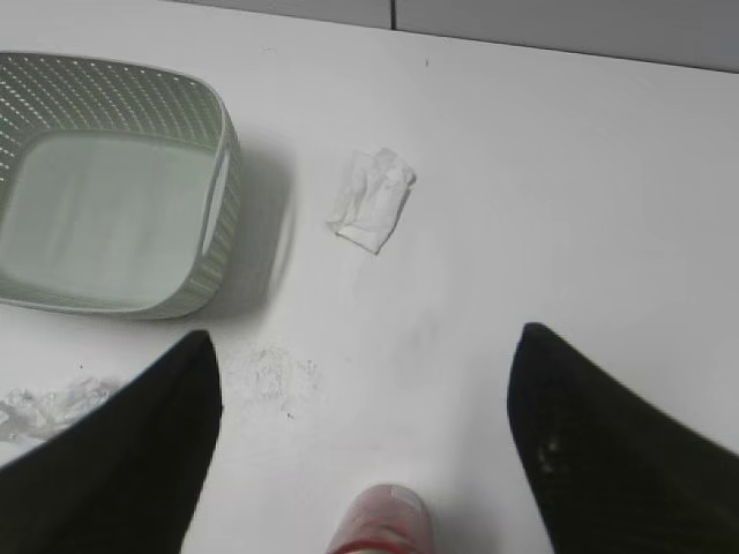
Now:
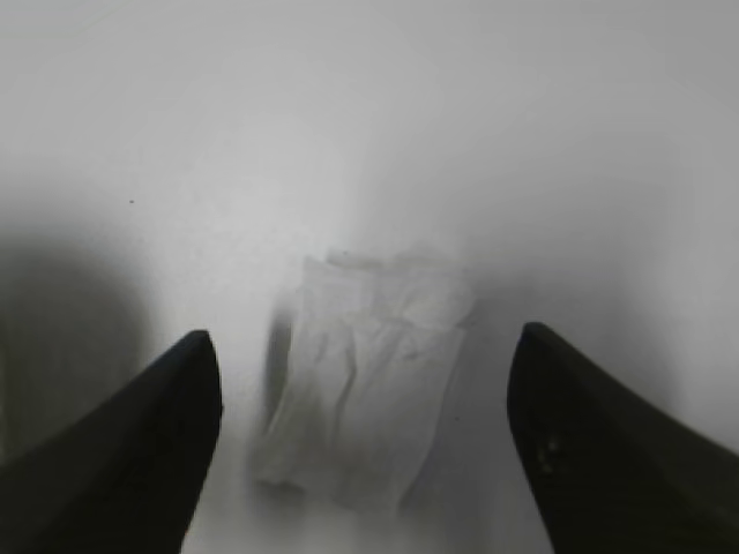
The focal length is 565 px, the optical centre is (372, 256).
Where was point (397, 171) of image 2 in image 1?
[397, 120]
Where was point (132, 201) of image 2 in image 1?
[304, 125]
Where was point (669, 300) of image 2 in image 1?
[493, 168]
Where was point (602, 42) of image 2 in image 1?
[474, 81]
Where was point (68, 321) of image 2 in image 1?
[277, 164]
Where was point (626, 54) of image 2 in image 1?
[482, 85]
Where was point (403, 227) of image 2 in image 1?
[398, 139]
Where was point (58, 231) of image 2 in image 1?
[278, 134]
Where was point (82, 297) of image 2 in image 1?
[283, 156]
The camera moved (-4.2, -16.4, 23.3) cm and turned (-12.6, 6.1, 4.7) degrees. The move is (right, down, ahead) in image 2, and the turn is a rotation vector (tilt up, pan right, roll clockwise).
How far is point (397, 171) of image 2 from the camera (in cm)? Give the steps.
Match in image 1: (397, 120)
Lens distortion: small
Corrected for the turn = (397, 120) rotated by (12.6, -6.1, -4.7) degrees = (319, -21)
Shift in y = -21 - 171 = -192 px
Pixels from centre = -21 - 256 = -277 px
Depth = (focal length × move down - pixels from centre × move ahead) / shift = (565 × (-16.4) - (-277) × 23.3) / (-192) = (-9266 - (-6454.1)) / (-192) = -2811.9 / (-192) = 14.6 cm
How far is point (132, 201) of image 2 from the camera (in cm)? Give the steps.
Match in image 1: (304, 125)
Lens distortion: small
Corrected for the turn = (304, 125) rotated by (12.6, -6.1, -4.7) degrees = (217, -10)
Shift in y = -10 - 201 = -211 px
Pixels from centre = -10 - 256 = -266 px
Depth = (focal length × move down - pixels from centre × move ahead) / shift = (565 × (-16.4) - (-266) × 23.3) / (-211) = (-9266 - (-6197.8)) / (-211) = -3068.2 / (-211) = 14.5 cm
